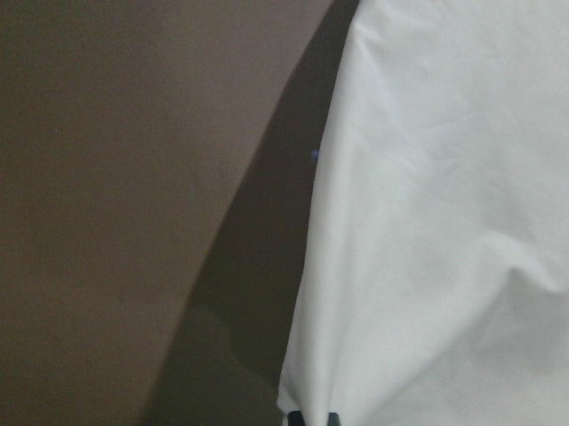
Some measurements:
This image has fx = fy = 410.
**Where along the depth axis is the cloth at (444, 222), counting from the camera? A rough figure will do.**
22cm

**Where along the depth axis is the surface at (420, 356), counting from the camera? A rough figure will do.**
21cm

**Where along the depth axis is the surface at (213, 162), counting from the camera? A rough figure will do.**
20cm

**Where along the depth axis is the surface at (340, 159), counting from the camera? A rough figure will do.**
20cm

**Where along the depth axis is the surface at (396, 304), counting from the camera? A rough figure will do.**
22cm

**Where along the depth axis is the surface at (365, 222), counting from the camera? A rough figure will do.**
21cm

